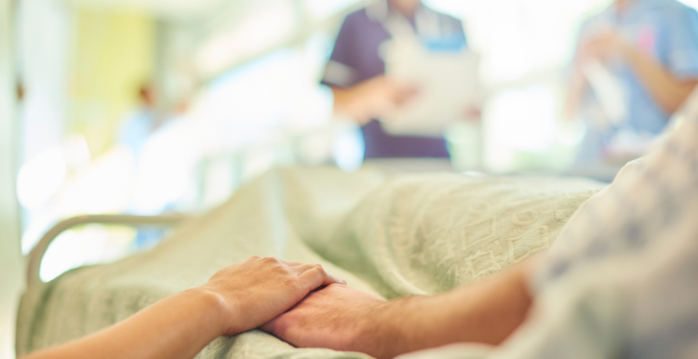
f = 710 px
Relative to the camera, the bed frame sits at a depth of 7.8 ft.
